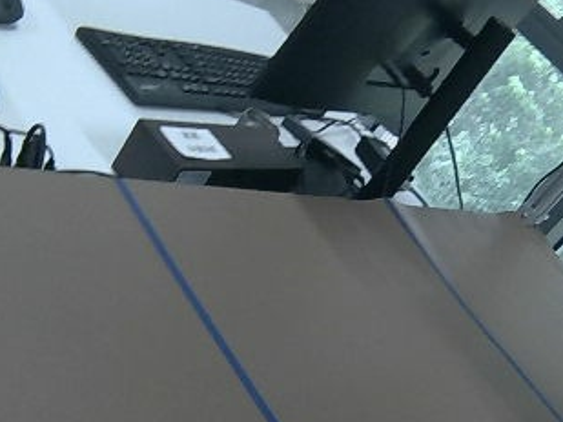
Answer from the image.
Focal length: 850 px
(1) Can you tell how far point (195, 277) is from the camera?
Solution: 0.695 m.
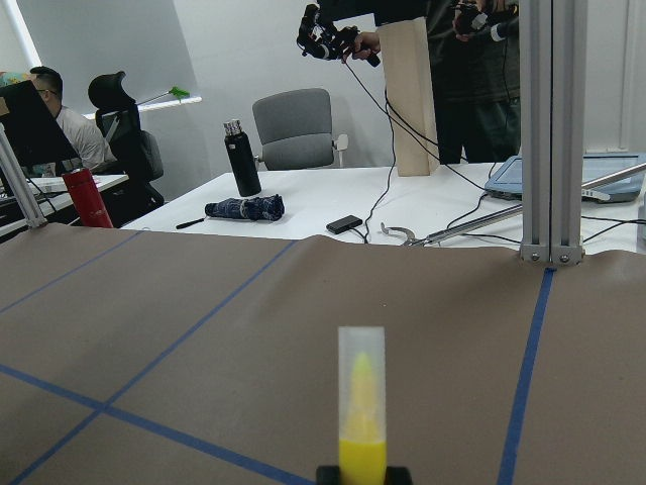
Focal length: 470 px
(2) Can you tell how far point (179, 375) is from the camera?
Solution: 0.528 m.
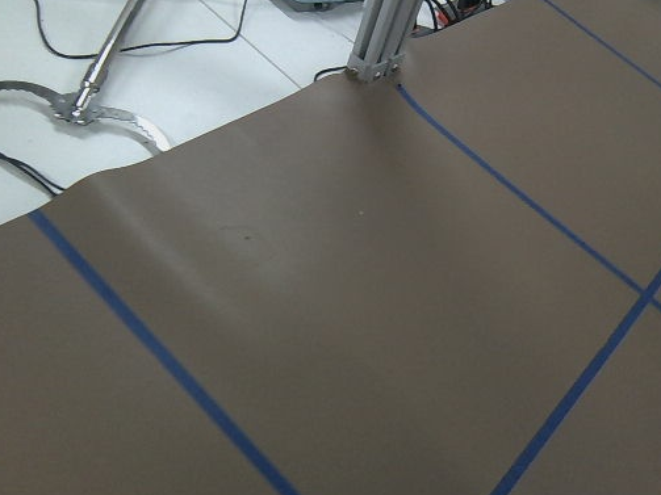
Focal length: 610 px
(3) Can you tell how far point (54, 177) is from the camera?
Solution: 0.646 m.
